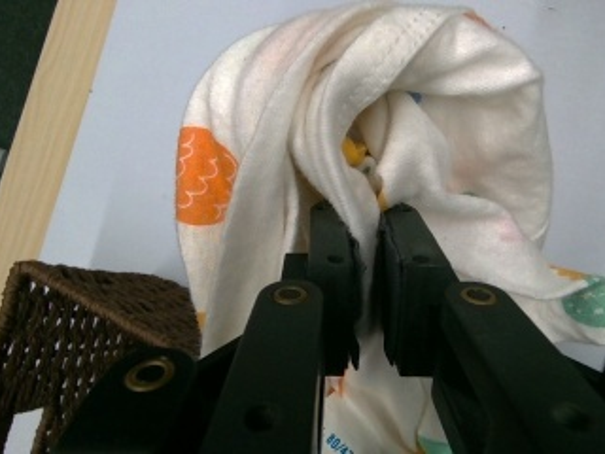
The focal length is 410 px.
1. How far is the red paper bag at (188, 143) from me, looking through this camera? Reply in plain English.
This photo doesn't show any red paper bag.
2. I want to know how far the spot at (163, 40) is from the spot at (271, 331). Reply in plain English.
A straight line from the spot at (163, 40) to the spot at (271, 331) would be 38.0 centimetres long.
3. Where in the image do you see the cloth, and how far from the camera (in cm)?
(382, 123), 12.2 centimetres
